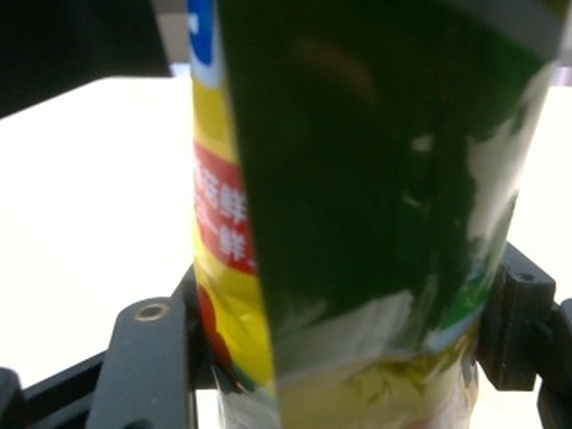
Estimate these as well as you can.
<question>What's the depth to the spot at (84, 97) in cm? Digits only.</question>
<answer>54.7</answer>
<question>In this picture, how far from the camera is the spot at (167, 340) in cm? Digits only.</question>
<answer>6.3</answer>
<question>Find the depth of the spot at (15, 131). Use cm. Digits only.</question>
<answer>47.2</answer>
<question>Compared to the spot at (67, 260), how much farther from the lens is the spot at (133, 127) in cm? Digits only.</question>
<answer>17.3</answer>
